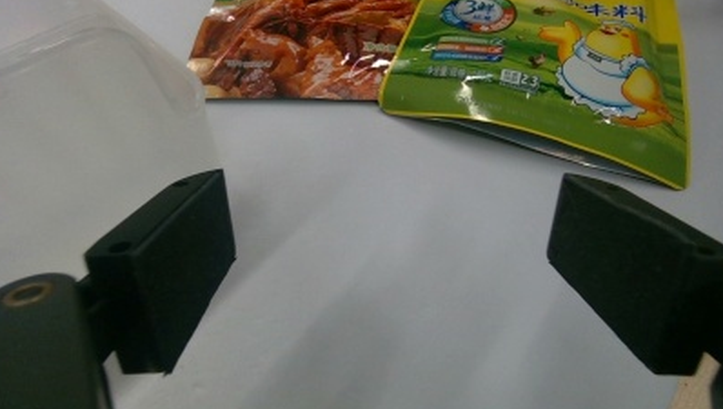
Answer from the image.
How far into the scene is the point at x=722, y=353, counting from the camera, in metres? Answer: 0.064 metres
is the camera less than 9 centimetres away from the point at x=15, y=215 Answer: no
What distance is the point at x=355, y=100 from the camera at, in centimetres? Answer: 21.4 centimetres
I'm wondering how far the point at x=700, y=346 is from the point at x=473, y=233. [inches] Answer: 4.0 inches
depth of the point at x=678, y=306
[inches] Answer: 2.6 inches
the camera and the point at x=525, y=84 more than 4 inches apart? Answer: yes
